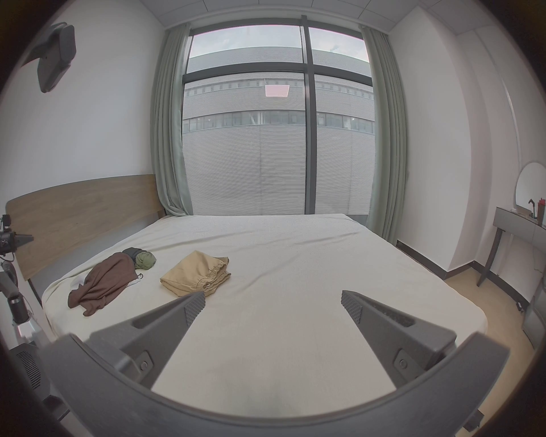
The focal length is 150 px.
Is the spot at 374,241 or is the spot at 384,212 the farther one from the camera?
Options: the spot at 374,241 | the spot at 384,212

the spot at 384,212

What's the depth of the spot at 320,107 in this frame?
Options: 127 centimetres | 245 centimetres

127 centimetres

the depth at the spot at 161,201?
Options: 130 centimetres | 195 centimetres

130 centimetres

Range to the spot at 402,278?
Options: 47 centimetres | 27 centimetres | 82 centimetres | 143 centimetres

47 centimetres

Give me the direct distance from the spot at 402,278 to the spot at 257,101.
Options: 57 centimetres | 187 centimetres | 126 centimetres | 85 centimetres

187 centimetres

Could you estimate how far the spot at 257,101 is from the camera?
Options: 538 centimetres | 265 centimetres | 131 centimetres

131 centimetres

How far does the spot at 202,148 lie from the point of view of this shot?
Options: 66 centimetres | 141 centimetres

141 centimetres

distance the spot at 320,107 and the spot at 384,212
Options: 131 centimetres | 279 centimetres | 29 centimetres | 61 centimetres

131 centimetres

